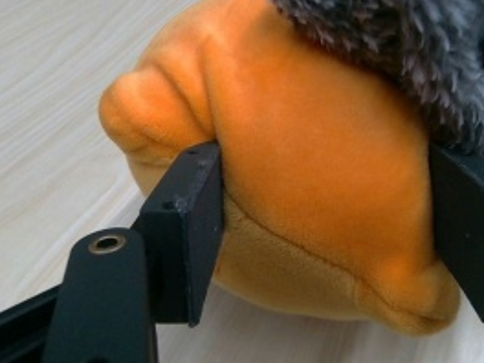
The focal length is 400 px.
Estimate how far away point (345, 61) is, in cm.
8.9
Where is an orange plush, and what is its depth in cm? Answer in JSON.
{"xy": [329, 257], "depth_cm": 9.2}
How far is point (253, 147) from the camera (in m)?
0.090
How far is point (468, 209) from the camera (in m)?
0.074
